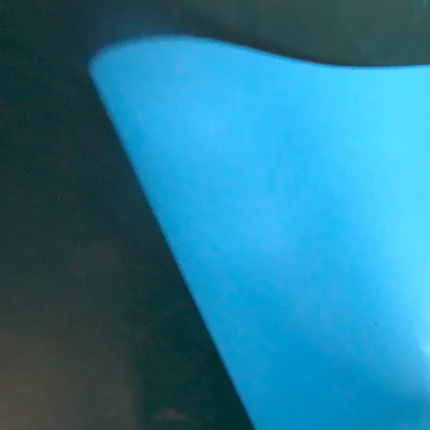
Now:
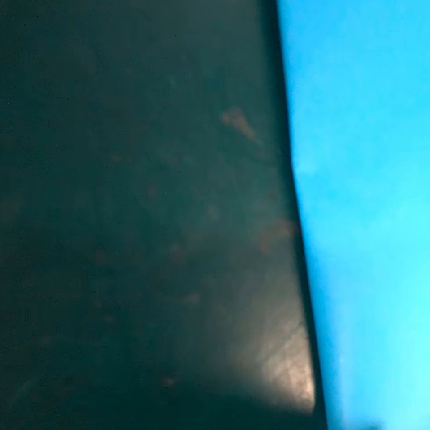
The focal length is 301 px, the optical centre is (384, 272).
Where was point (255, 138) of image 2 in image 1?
[180, 418]
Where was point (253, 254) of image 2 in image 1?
out of view
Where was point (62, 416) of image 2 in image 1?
out of view
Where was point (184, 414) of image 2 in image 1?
out of view
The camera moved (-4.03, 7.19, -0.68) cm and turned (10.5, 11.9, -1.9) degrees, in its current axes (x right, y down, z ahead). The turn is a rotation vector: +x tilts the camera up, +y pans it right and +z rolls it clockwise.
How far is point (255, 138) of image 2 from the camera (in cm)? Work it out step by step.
Same point in image 1: (180, 418)
Lens distortion: small, but non-square pixels can throw off triangulation
Depth: about 6.4 cm
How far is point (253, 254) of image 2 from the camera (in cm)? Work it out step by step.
Same point in image 1: out of view, so can't triangulate
Depth: about 6.7 cm
